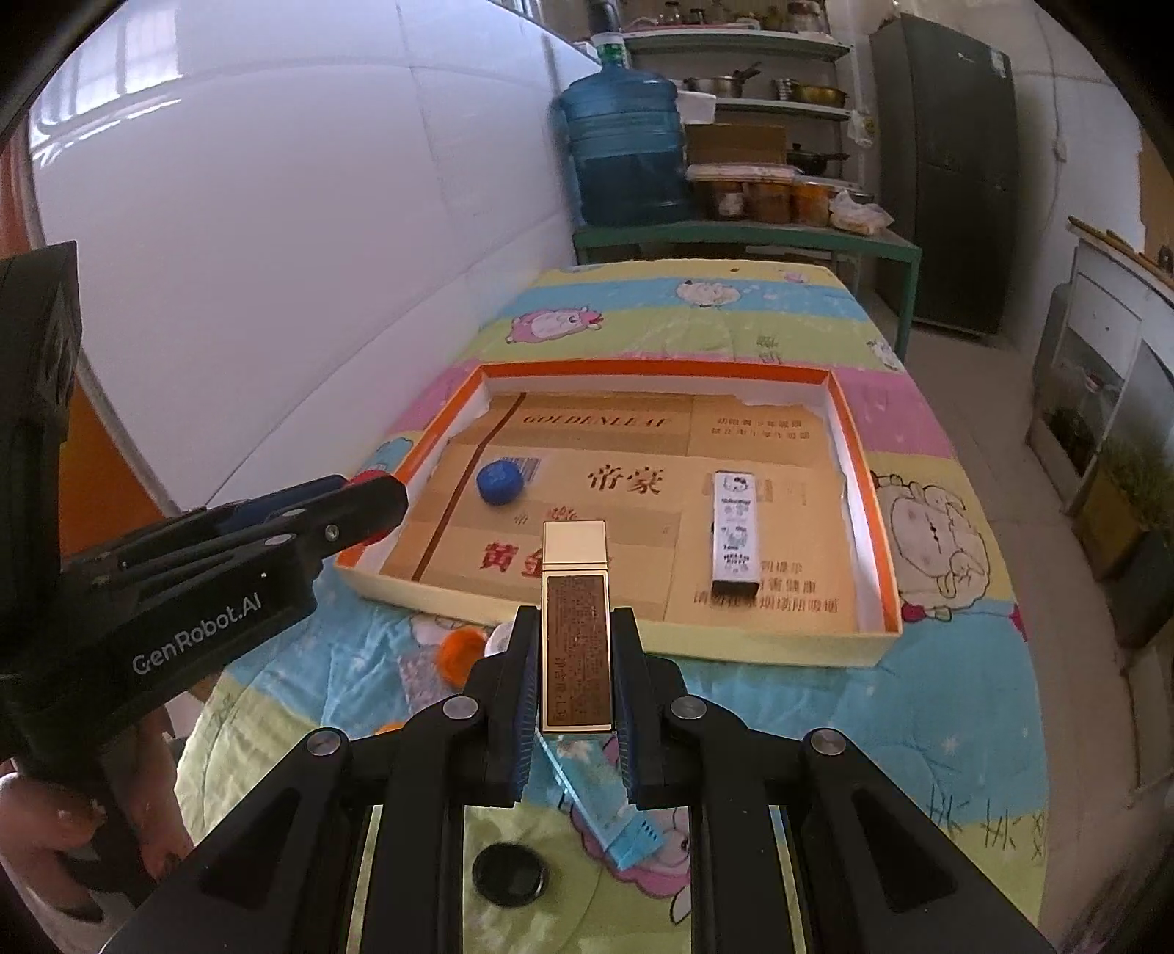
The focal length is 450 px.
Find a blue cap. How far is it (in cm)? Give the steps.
Pixel: (500, 481)
Edges: (479, 493), (521, 472)
Span in pixels = sqrt((521 - 479)^2 + (493 - 472)^2) = 47 px
Real span ≈ 3.1 cm
Distance from the camera = focal length * real span / span in pixels = 450 * 3.1 / 47 = 29.7 cm
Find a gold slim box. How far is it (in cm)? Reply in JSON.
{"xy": [577, 632], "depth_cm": 11.3}
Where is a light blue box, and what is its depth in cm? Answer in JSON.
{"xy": [617, 830], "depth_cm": 14.4}
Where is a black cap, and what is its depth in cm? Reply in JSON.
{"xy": [511, 875], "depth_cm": 13.3}
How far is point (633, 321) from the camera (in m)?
0.490
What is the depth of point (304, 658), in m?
0.232
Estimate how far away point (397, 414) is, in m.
0.434
